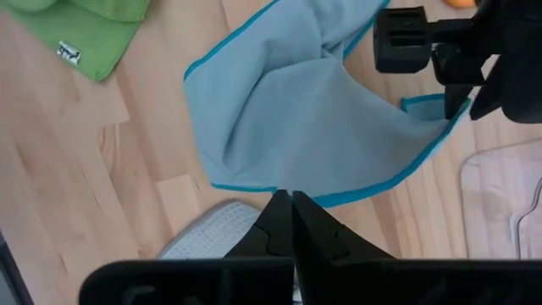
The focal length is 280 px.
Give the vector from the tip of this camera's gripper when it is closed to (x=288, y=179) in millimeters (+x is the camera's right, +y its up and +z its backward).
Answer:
(14, -11, -224)

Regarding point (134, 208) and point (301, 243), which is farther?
point (134, 208)

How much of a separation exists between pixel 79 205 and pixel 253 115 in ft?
0.779

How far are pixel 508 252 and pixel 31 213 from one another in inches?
24.00

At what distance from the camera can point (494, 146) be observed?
34.1 centimetres

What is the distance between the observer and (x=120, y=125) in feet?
1.041

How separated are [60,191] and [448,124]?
1.534 ft

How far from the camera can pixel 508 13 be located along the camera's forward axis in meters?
0.165

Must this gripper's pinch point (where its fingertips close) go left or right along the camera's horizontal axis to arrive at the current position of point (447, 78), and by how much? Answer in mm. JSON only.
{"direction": "right", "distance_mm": 124}

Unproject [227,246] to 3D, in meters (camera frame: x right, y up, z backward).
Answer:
(-0.048, -0.108, -0.324)

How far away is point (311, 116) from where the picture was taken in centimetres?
31.5

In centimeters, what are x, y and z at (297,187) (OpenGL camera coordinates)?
(3.6, -4.0, -33.6)

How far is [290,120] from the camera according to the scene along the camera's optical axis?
32.2cm

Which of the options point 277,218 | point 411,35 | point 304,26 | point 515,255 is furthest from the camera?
point 515,255

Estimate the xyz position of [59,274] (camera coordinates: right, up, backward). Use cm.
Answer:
(-26.0, -15.0, -33.9)

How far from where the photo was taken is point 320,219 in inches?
3.11

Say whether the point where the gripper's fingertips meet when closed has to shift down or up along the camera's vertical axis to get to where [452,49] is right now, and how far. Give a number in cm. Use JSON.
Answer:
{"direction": "up", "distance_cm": 9.3}

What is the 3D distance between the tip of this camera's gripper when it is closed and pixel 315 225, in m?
0.034

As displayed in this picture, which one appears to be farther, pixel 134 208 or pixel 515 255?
pixel 515 255

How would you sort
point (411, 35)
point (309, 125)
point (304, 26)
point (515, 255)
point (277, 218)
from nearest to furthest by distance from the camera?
point (277, 218) → point (411, 35) → point (304, 26) → point (309, 125) → point (515, 255)

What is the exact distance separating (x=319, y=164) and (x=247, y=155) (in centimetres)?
8.7

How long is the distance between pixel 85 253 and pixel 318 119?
0.329 m

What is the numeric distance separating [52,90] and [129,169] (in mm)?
123

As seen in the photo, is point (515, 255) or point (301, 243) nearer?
point (301, 243)

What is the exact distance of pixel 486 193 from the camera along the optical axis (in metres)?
0.349

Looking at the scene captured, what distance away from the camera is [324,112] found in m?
0.313

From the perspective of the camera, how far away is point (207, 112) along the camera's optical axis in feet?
1.031
